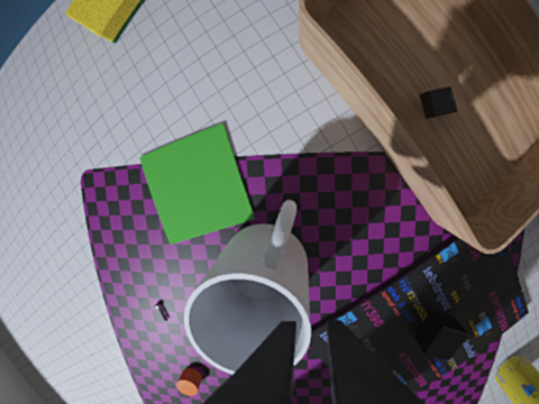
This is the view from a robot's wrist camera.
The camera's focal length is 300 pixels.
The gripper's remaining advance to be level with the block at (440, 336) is 9 cm.
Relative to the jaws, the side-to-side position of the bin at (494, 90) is 18 cm to the right.
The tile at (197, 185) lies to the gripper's left.
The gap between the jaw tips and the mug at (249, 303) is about 14 cm.
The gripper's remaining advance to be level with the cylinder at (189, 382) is 11 cm.
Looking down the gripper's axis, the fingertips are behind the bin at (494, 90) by 13 cm.
